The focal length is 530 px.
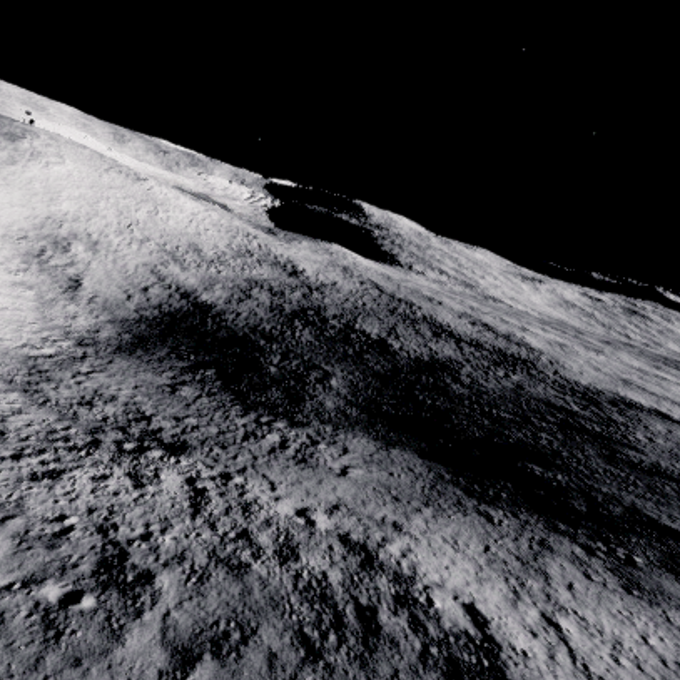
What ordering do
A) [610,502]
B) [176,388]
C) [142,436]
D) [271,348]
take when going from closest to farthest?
[142,436] → [610,502] → [176,388] → [271,348]

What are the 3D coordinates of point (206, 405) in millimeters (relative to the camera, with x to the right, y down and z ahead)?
(-9576, 4498, 40593)

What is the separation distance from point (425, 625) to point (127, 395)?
93.0 ft

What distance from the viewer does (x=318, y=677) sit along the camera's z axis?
1315 centimetres

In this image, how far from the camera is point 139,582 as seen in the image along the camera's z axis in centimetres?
1532

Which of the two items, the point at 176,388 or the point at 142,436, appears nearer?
the point at 142,436

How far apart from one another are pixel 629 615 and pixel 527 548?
5.13 metres

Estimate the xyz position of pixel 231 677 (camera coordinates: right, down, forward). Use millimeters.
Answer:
(-2230, 7033, 12495)

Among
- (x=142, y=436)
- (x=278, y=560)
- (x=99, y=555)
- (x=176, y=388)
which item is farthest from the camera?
(x=176, y=388)

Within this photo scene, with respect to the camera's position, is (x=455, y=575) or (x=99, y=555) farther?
(x=455, y=575)

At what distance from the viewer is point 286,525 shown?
71.8 feet

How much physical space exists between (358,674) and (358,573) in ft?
17.4

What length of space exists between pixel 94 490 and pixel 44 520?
11.4ft

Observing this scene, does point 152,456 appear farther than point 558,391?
No

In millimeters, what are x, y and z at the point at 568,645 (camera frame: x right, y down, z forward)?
(7019, 9158, 17086)

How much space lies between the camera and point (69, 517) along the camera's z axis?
18.1m

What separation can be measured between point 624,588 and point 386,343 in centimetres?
5071

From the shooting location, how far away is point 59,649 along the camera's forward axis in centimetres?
1208

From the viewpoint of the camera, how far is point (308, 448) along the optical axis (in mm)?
35108

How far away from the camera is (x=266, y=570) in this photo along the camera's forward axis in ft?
58.2

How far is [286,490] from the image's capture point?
1037 inches

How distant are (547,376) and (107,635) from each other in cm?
6743

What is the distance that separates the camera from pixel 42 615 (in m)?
13.0
